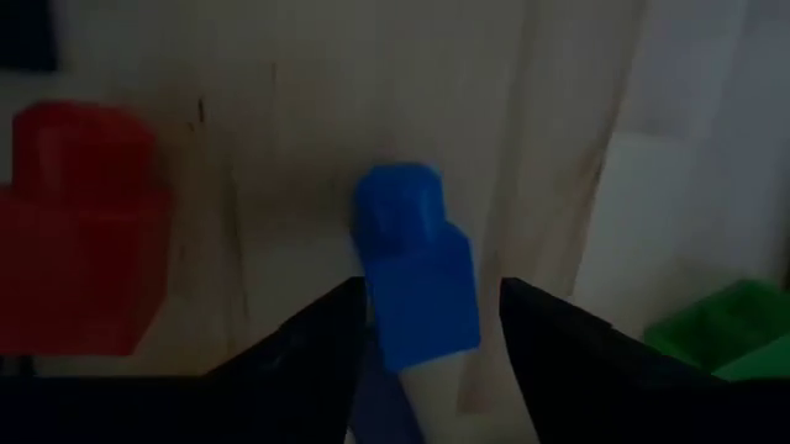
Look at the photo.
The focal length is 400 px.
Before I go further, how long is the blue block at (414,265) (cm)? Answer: 5.9 centimetres
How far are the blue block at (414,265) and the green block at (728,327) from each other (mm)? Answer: 164 millimetres
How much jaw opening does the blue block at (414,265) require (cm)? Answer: 3.0 centimetres
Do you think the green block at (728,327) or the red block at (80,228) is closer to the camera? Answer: the red block
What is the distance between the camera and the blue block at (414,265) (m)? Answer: 0.112 metres
